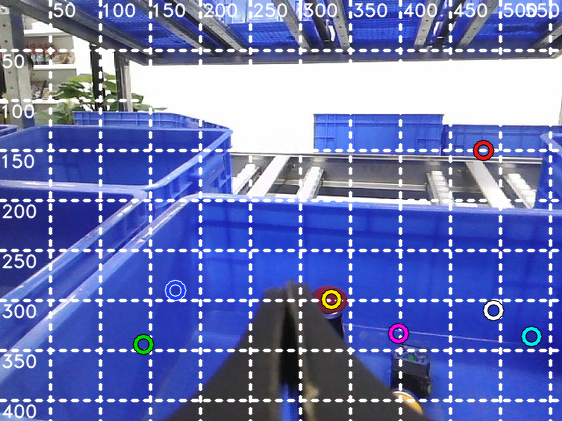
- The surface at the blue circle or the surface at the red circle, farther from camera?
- The surface at the red circle is deeper.
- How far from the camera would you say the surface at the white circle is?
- Close to 17.9 in.
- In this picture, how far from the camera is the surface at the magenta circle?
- About 19.0 in from the camera.
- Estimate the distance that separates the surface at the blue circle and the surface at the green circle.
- approx 2.9 in
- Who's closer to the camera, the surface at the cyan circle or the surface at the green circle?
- The surface at the green circle is in front.
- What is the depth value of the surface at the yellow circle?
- The camera is 17.0 in from the surface at the yellow circle.
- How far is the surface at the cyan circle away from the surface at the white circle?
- Best guess: 1.9 in.
